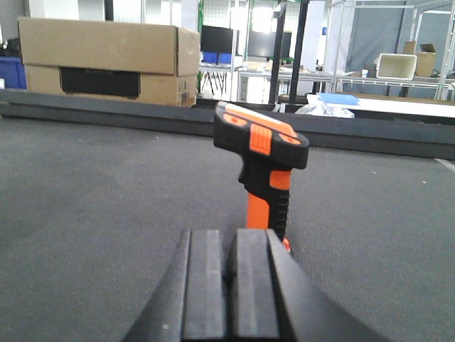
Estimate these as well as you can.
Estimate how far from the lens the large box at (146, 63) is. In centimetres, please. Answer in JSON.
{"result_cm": 100.9}

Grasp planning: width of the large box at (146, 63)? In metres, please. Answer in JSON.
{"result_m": 0.214}

